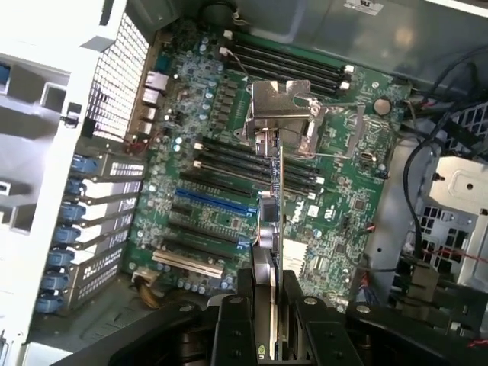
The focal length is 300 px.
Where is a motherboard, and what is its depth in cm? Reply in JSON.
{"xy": [194, 232], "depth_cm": 36.4}
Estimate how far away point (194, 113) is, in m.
0.365
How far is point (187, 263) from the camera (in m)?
0.358
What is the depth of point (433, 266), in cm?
32.4
